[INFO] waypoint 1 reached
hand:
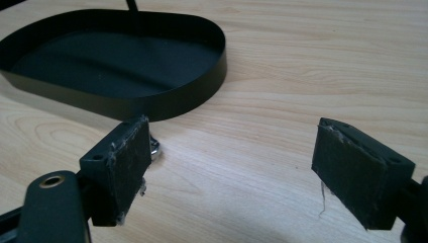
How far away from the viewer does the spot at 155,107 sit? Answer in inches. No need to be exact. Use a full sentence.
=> The photo places the spot at 155,107 at a depth of 7 in.
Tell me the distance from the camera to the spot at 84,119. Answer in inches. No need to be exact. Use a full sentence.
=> Relative to the camera, the spot at 84,119 sits at a depth of 8 in.
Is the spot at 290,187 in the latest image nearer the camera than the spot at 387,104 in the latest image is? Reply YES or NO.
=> YES
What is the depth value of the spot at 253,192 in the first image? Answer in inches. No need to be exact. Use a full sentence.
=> Along the camera's viewing axis, the spot at 253,192 in the first image is 6 in out.
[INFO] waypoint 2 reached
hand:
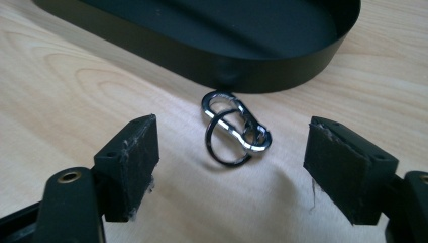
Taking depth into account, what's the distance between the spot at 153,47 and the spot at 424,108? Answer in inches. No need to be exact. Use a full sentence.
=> distance from the spot at 153,47 to the spot at 424,108 is roughly 7 in
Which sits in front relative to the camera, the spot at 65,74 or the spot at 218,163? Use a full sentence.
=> Looking at the spot at 65,74 and the spot at 218,163, the camera sits closer to the spot at 218,163.
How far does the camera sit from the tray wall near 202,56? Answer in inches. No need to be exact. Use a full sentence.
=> The distance from the camera to the tray wall near 202,56 is 5 in.
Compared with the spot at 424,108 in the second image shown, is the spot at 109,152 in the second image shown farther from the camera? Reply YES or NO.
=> NO
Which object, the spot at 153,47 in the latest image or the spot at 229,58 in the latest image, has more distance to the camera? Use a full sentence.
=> Of the spot at 153,47 in the latest image and the spot at 229,58 in the latest image, the more distant from the viewpoint is the spot at 153,47 in the latest image.
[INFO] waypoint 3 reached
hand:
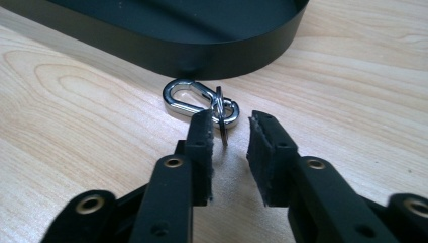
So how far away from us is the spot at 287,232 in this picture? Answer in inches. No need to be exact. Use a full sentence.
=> The spot at 287,232 lies at roughly 4 in from the camera.
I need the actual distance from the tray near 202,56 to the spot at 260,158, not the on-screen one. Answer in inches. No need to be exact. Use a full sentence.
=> Going straight from the tray near 202,56 to the spot at 260,158 covers 3 in.
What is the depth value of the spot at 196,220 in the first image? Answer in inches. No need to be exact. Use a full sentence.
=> From the lens, the spot at 196,220 in the first image is about 5 in away.
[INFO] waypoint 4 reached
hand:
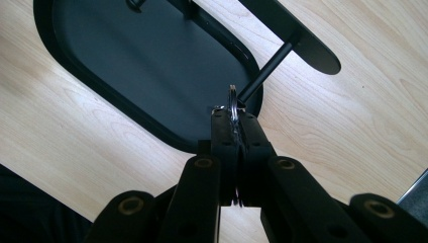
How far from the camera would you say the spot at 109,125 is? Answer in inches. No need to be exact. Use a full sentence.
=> The spot at 109,125 appears at a camera distance of 12 in.
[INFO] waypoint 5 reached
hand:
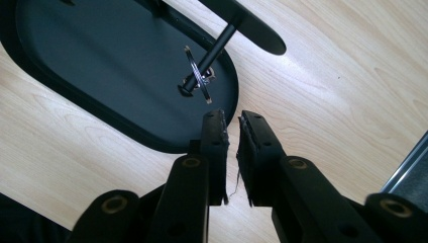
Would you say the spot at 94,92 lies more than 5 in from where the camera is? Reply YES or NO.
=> YES
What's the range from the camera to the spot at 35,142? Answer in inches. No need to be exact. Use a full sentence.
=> The photo places the spot at 35,142 at a depth of 11 in.
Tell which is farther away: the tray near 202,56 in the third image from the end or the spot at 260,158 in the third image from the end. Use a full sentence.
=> Depth comparison of the tray near 202,56 in the third image from the end and the spot at 260,158 in the third image from the end: the farther is the tray near 202,56 in the third image from the end.
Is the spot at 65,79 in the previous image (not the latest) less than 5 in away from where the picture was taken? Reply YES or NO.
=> NO
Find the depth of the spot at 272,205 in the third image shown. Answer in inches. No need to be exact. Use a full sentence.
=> The distance from the camera to the spot at 272,205 in the third image shown is 3 in.
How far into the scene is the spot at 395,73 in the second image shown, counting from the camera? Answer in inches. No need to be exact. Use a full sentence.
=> The camera depth at the spot at 395,73 in the second image shown is 6 in.
